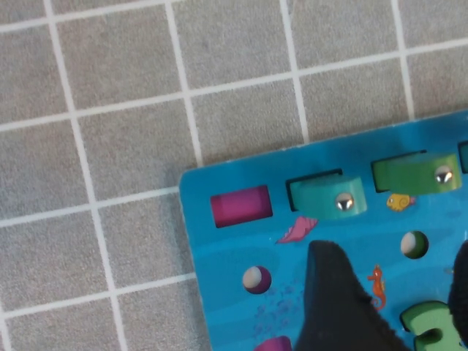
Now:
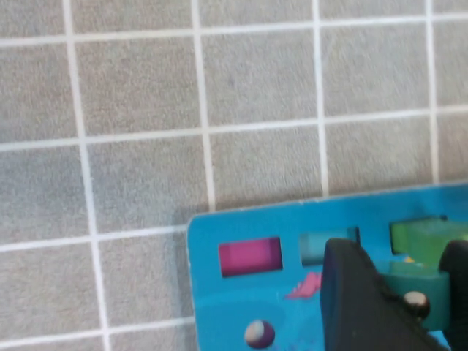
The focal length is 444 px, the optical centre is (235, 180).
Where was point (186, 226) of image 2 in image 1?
[177, 186]
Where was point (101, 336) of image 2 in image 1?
[109, 298]
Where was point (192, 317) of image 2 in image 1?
[193, 273]
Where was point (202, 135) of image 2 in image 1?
[184, 99]
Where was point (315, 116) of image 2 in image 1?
[289, 70]
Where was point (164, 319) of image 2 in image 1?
[166, 276]
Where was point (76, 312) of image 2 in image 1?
[84, 276]
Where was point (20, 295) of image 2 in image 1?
[31, 265]
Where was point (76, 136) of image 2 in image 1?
[66, 111]
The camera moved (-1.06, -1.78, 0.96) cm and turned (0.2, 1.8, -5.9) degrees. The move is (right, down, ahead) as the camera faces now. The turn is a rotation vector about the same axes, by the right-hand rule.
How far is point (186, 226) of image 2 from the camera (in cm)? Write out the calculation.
Same point in image 1: (177, 186)
Lens distortion: small
Corrected for the turn = (177, 186) rotated by (-0.2, -1.8, 5.9) degrees = (162, 181)
Parallax in y = 181 − 226 = -45 px
Pixels from centre = 181 − 180 = 1 px
Depth = (focal length × move down − pixels from centre × move ahead) / parallax = (444 × (-1.78) − 1 × 0.96) / (-45) = (-790.32 − 0.96) / (-45) = -791.28 / (-45) = 17.6 cm
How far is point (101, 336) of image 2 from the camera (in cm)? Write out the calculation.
Same point in image 1: (109, 298)
Lens distortion: small
Corrected for the turn = (109, 298) rotated by (-0.2, -1.8, 5.9) degrees = (82, 286)
Parallax in y = 286 − 336 = -50 px
Pixels from centre = 286 − 180 = 106 px
Depth = (focal length × move down − pixels from centre × move ahead) / parallax = (444 × (-1.78) − 106 × 0.96) / (-50) = (-790.32 − 101.76) / (-50) = -892.08 / (-50) = 17.8 cm
